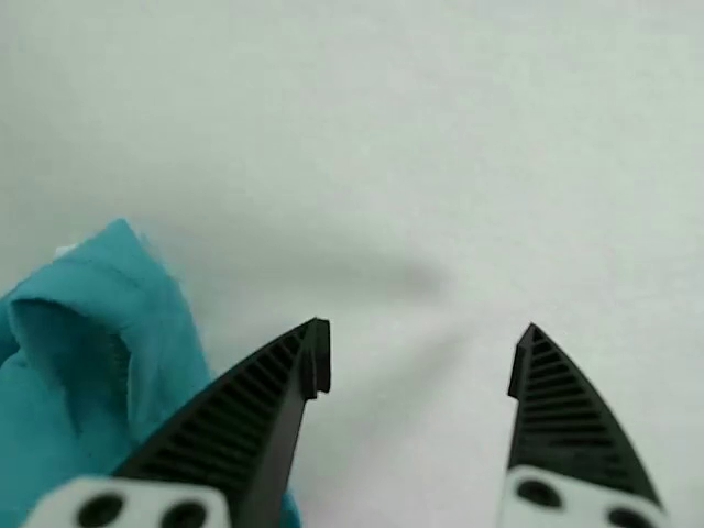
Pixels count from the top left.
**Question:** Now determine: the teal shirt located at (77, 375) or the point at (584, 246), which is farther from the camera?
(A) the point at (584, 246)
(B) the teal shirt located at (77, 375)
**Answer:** A

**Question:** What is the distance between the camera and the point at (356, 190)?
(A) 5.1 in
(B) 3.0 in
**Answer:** A

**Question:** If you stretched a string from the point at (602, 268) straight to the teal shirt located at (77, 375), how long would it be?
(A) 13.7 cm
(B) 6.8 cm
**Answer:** A

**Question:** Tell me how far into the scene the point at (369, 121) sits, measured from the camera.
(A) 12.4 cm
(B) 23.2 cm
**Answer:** A

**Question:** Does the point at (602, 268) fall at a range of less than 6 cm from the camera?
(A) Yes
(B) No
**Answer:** B

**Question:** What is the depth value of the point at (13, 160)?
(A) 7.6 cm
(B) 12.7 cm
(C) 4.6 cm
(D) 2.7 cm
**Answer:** B

